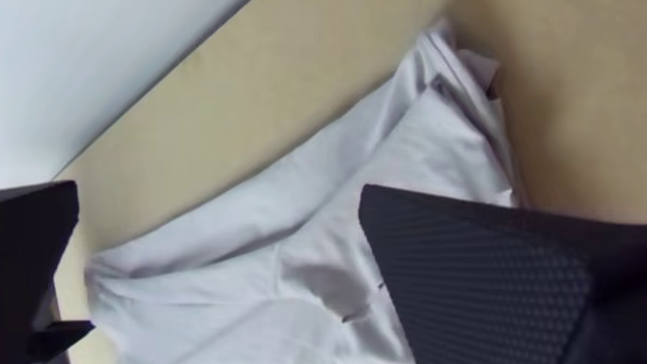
I'd like the distance from the camera to pixel (212, 2).
Options: 460 millimeters | 774 millimeters
Answer:
460 millimeters
whats closer to the camera pixel (400, 252) or the shirt @ (249, 296)
Options: the shirt @ (249, 296) | pixel (400, 252)
Answer:
pixel (400, 252)
Please compare pixel (324, 77) and pixel (507, 33) and say which is nearer to the camera.
Options: pixel (324, 77) | pixel (507, 33)
Answer:
pixel (507, 33)
For this image, determine the depth of pixel (163, 217).
Options: 546 millimeters | 286 millimeters | 1041 millimeters | 1986 millimeters
Answer:
546 millimeters
